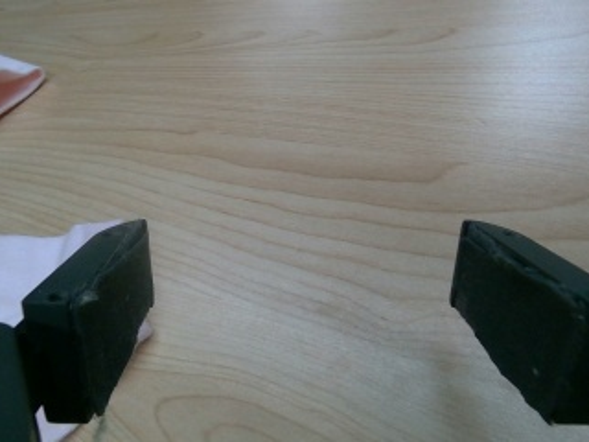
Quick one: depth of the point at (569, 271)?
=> 2.8in
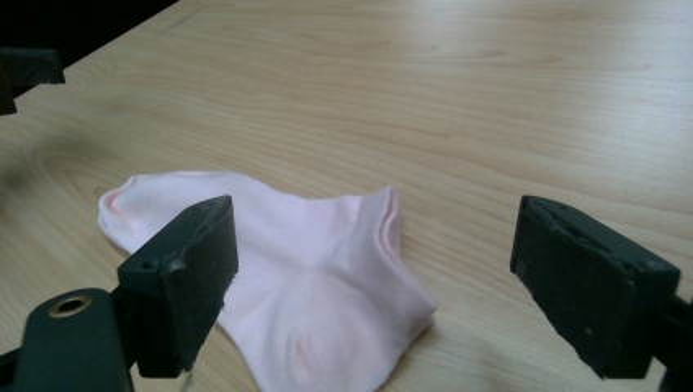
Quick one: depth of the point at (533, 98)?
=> 8.4in
